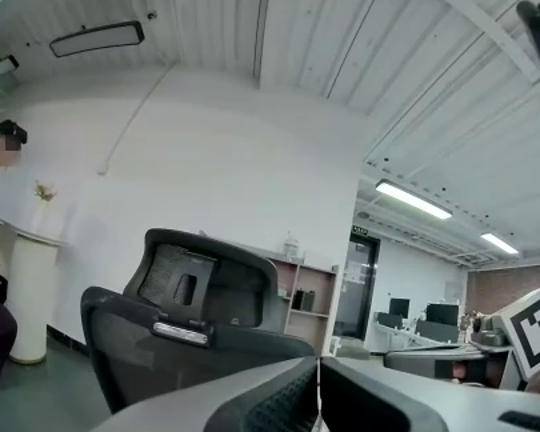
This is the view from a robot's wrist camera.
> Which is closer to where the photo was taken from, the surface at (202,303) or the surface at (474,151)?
the surface at (202,303)
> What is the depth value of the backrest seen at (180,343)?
roughly 0.28 metres
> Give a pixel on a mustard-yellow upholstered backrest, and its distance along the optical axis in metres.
no mustard-yellow upholstered backrest visible
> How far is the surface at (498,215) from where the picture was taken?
roughly 2.02 metres
